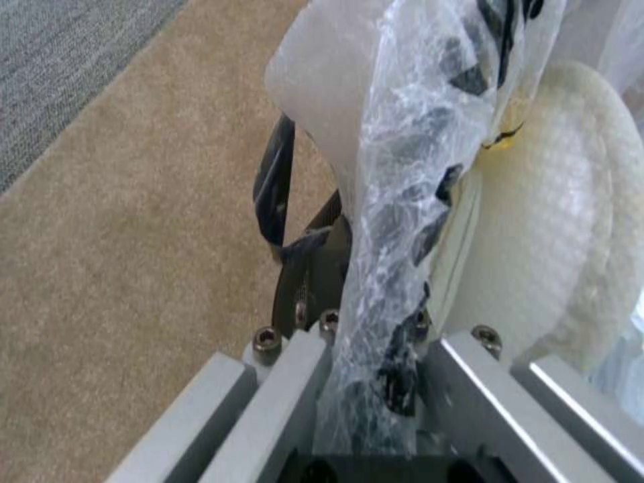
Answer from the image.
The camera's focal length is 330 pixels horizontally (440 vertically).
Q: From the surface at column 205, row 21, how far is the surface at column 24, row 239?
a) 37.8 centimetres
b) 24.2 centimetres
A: a
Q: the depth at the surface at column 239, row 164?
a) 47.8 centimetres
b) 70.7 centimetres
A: a
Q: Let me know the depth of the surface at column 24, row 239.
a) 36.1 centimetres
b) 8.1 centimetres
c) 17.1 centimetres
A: a
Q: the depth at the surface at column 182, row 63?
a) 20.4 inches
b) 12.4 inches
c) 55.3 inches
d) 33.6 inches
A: a
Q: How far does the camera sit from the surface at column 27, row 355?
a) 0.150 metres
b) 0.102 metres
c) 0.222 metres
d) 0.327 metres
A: d
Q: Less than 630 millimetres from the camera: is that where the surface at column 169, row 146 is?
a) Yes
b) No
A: a
